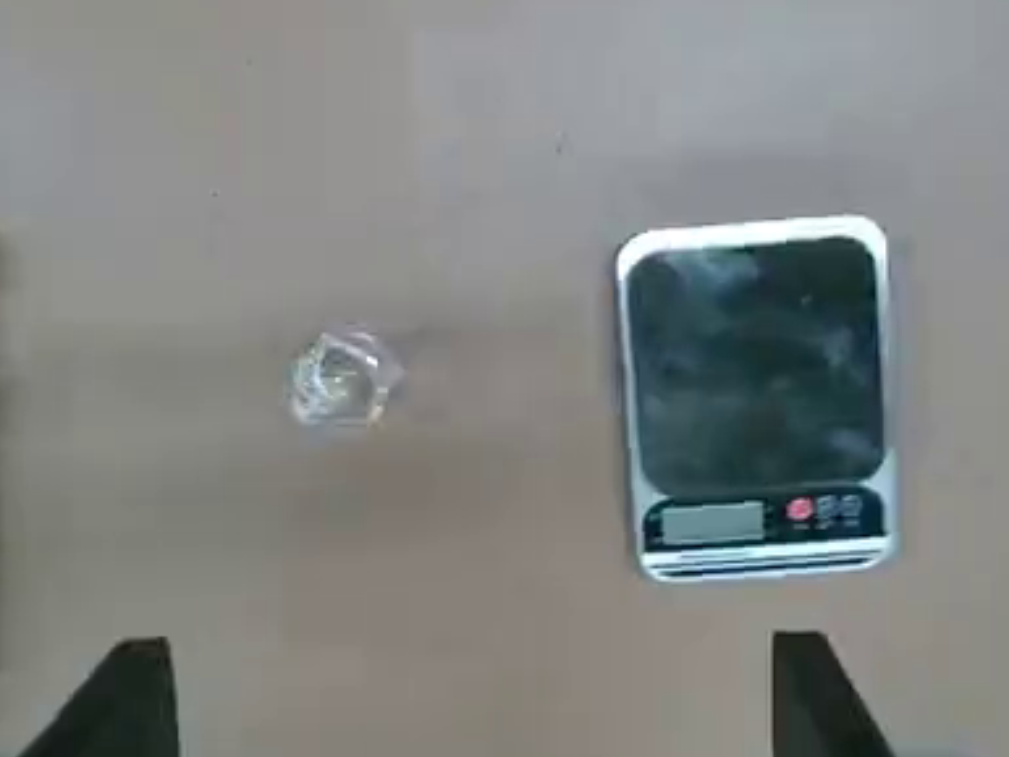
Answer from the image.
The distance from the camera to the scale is 564 millimetres.
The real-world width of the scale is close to 146 millimetres.
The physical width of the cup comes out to 64 millimetres.
